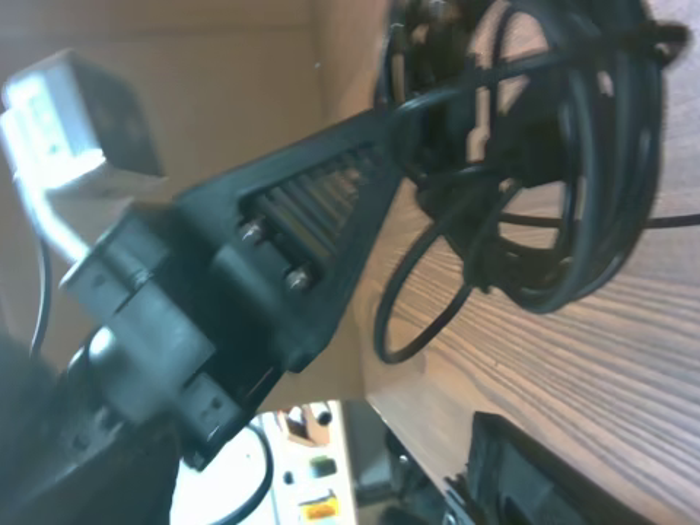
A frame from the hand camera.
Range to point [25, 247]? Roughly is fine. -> 76 centimeters
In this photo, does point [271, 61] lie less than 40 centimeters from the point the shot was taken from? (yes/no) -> no
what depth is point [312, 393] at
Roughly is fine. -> 86 centimeters
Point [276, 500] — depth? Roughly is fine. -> 209 centimeters
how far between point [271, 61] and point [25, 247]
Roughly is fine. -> 52 centimeters
